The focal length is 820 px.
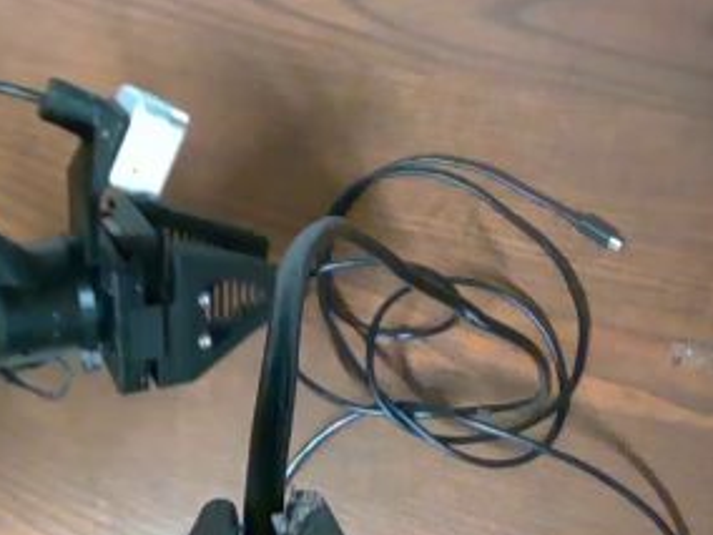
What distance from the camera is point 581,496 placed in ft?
1.53

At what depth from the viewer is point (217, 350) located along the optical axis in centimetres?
38.0

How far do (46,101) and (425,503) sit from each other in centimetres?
30.1

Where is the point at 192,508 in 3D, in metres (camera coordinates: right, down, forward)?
(-0.101, 0.148, 0.488)

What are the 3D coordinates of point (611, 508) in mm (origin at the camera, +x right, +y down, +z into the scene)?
(137, 132, 464)

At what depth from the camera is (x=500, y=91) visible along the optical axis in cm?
55.2

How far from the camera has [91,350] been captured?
363 millimetres

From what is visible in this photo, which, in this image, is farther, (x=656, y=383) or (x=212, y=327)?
(x=656, y=383)

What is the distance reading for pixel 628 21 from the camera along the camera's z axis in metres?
0.56

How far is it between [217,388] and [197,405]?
1.7 cm

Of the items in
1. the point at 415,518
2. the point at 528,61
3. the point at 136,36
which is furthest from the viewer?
the point at 136,36

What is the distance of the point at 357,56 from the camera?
57.4cm

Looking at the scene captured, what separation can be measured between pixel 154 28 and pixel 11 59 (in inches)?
4.69

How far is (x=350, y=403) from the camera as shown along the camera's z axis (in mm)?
496

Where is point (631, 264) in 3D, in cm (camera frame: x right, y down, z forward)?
(15.9, -0.1, 50.6)

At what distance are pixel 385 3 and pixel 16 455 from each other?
400 millimetres

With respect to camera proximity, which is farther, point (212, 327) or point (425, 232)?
point (425, 232)

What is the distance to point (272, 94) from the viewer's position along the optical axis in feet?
1.88

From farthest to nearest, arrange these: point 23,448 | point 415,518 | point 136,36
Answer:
point 136,36
point 23,448
point 415,518

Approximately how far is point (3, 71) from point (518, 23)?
384 mm

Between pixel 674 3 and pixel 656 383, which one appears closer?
pixel 656 383

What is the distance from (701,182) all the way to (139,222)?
33.8 cm

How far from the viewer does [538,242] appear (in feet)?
1.70
